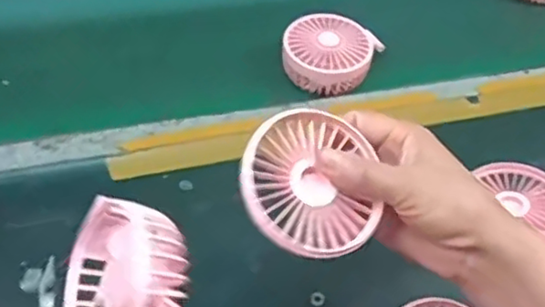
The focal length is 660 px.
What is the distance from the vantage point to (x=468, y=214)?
366mm

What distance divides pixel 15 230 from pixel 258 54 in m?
0.31

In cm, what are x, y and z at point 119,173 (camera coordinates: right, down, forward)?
(-13.0, 1.7, 56.5)

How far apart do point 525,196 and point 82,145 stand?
15.14 inches

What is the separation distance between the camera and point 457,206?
365 millimetres

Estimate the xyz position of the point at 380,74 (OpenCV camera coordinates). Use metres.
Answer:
(0.125, -0.091, 0.755)

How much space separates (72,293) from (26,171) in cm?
20.8

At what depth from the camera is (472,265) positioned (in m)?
0.38

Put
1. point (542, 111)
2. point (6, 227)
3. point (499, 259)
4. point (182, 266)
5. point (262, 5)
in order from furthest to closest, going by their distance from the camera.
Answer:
1. point (262, 5)
2. point (542, 111)
3. point (6, 227)
4. point (499, 259)
5. point (182, 266)

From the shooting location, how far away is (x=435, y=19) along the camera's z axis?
0.76 metres

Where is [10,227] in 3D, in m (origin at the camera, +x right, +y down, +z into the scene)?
(-0.208, 0.058, 0.530)

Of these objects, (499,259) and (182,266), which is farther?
(499,259)

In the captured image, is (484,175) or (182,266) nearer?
(182,266)

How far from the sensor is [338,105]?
0.62 m

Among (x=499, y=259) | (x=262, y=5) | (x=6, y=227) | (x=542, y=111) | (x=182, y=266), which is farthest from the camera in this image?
(x=262, y=5)

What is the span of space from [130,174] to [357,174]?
0.25 m

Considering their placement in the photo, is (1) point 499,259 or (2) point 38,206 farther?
(2) point 38,206

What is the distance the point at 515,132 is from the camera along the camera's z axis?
2.007 ft

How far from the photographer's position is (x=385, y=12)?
759 millimetres

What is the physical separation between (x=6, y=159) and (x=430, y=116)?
0.38 m

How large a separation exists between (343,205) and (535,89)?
356 mm

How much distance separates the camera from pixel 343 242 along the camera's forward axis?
38.3cm

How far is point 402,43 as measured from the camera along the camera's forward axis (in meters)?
0.76
